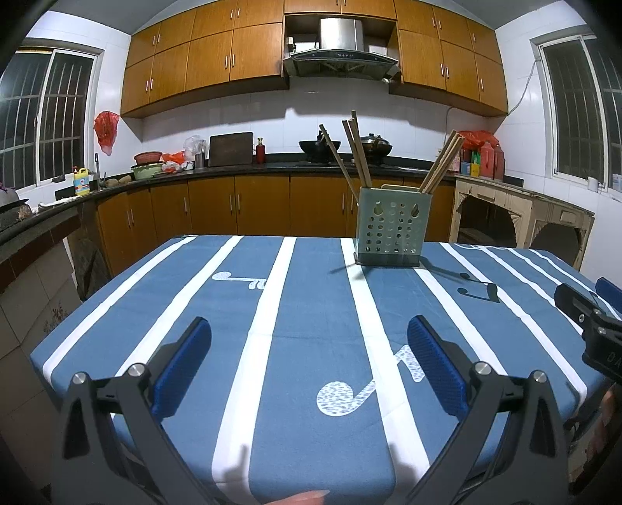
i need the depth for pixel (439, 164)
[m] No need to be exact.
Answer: 0.35 metres.
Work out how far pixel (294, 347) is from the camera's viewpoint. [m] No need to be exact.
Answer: 0.25 metres.
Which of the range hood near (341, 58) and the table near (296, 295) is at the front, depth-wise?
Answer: The table.
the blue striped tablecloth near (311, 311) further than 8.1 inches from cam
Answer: Yes.
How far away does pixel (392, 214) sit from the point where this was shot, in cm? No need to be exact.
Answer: 40 centimetres.
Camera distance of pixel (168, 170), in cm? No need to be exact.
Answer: 185 centimetres.
